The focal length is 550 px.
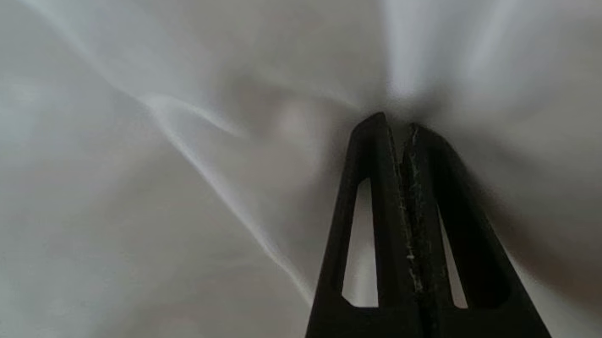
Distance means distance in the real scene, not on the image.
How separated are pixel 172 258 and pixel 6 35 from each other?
6.4cm

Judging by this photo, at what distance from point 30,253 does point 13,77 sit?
0.041m

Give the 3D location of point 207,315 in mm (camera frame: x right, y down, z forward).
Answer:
(-23, 37, 140)

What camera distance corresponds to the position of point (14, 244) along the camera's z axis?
0.441 ft

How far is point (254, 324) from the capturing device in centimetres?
14.3

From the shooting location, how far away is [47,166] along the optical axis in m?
0.134

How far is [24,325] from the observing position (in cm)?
13.8

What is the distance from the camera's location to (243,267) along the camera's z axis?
136 mm

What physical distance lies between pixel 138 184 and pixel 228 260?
0.028 meters

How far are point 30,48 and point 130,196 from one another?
0.041 m

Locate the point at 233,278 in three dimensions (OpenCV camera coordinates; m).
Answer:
(-0.016, 0.027, 0.137)

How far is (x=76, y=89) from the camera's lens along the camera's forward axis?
0.134 metres

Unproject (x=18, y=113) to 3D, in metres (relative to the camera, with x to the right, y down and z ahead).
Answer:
(-0.066, -0.013, 0.135)

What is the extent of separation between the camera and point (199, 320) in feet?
0.461

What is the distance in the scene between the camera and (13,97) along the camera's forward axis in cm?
13.5

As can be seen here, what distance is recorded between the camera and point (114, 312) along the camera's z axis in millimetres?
137
